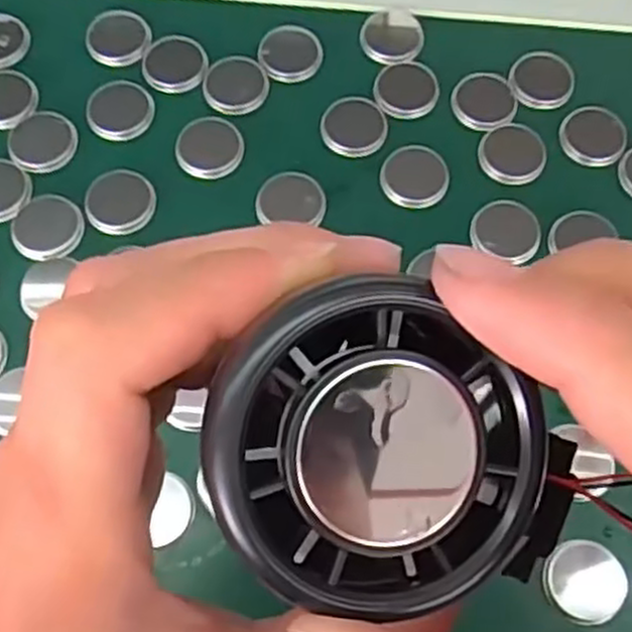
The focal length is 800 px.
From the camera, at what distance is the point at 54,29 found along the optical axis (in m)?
0.403

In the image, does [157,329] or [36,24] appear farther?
[36,24]

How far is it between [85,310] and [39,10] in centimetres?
34.0

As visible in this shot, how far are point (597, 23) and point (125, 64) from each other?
235mm

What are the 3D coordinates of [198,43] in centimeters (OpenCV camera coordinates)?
(-5.7, -13.3, 39.7)

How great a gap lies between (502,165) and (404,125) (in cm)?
5.0

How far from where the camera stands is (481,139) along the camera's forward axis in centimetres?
37.6

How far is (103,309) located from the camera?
12.1 centimetres

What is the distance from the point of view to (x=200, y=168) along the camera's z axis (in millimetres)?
374

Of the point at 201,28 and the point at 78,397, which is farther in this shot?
the point at 201,28

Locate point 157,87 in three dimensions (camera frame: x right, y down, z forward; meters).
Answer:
(-0.076, -0.110, 0.392)

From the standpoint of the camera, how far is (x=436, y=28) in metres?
0.402

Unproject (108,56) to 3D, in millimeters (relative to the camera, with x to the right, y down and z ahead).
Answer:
(-101, -126, 397)

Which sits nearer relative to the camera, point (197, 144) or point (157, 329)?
point (157, 329)

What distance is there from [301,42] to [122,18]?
0.294 ft

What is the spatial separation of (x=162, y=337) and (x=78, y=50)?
316 mm

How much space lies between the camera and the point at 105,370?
0.120m

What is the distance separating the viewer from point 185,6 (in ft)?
1.341

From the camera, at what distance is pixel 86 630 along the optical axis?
0.429 ft

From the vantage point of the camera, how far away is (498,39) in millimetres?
399

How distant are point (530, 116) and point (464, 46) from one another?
0.164 ft
